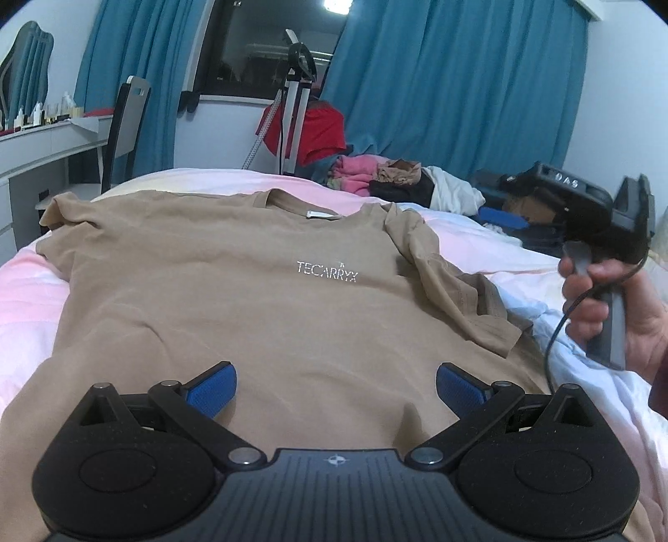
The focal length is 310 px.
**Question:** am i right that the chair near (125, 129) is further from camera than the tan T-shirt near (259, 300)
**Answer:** Yes

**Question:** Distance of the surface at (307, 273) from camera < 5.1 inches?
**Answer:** No

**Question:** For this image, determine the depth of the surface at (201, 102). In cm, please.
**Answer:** Estimated at 134 centimetres.

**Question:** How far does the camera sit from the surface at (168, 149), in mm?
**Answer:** The surface at (168, 149) sits about 1369 millimetres away.

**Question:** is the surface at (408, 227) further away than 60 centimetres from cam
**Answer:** No

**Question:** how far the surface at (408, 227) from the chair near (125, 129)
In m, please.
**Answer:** Close to 1.22 metres.

